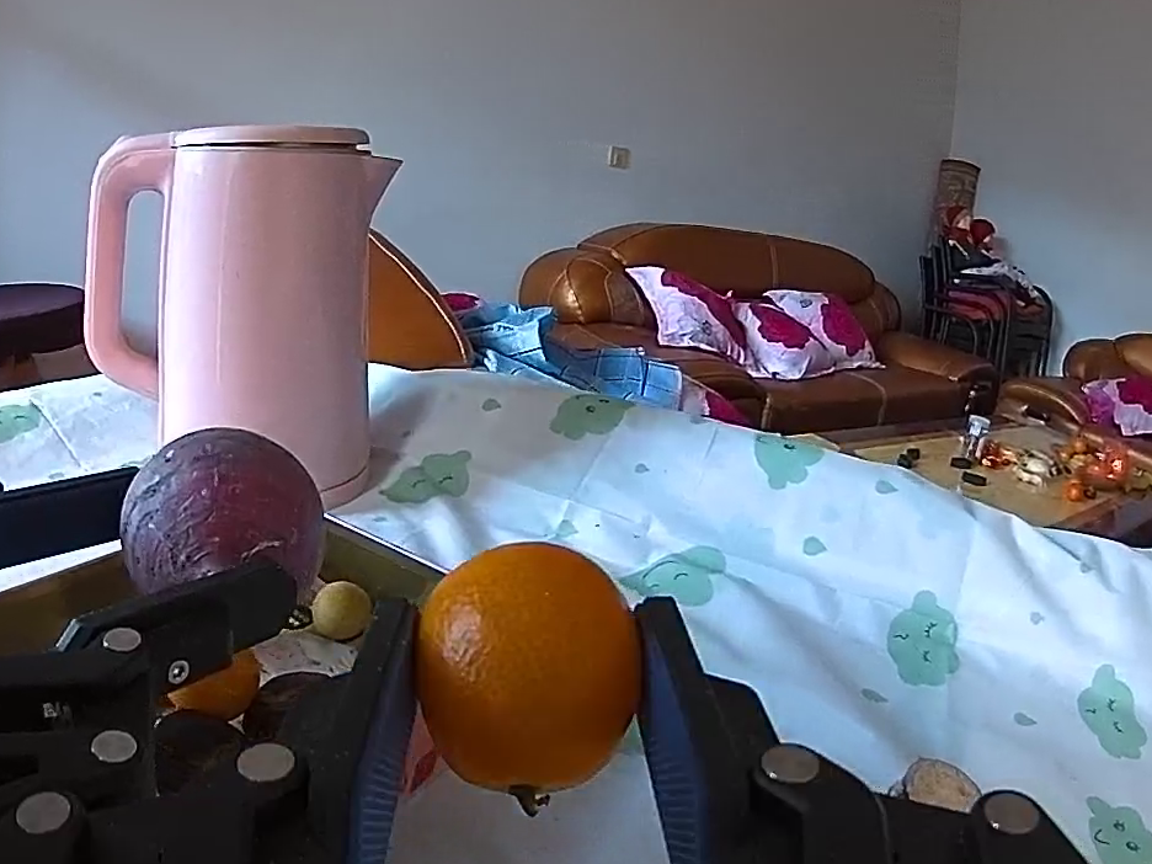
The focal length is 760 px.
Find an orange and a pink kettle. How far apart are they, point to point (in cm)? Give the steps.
Orange: pixel (527, 650), depth: about 10.2 cm
Pink kettle: pixel (267, 211), depth: about 38.7 cm
Difference in the image plane: about 20.3 cm
Depth difference = 38.7 - 10.2 = 28.5 cm
Straight-line distance = sqrt(difference in the image plane^2 + depth difference^2) = sqrt(20.3^2 + 28.5^2) = 35.0 cm
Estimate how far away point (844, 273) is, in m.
3.357
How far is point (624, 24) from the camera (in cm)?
276.2
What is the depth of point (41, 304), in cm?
176.1
